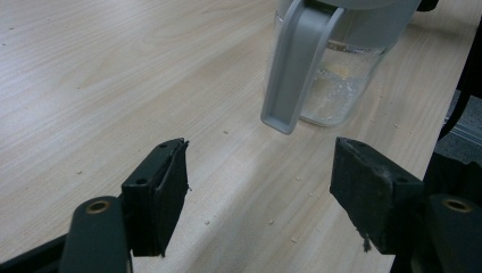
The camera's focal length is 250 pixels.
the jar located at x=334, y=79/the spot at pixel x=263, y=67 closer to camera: The jar located at x=334, y=79.
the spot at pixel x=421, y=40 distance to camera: 27.8 centimeters.
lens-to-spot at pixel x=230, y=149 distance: 17.0 centimeters.
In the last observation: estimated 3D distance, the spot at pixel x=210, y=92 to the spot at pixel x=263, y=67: 5.8 centimeters.
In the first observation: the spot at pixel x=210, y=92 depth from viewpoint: 20.3 centimeters.
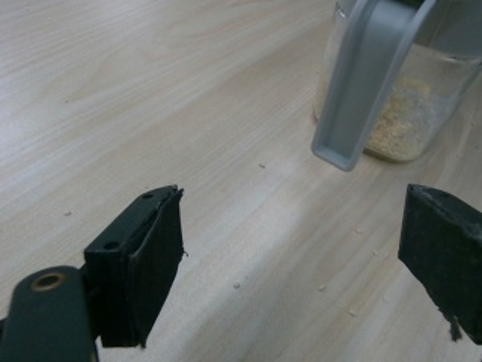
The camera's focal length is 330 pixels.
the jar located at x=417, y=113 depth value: 14.8 centimeters.
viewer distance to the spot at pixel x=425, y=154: 18.1 centimeters.
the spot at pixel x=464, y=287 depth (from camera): 6.9 centimeters.
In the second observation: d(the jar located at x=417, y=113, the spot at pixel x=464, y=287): 10.3 centimeters.
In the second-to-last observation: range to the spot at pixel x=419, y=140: 18.5 centimeters.
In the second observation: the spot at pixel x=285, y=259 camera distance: 14.4 centimeters.
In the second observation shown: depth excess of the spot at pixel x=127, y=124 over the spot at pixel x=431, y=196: 11.1 centimeters.
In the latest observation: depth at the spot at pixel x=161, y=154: 18.1 centimeters.
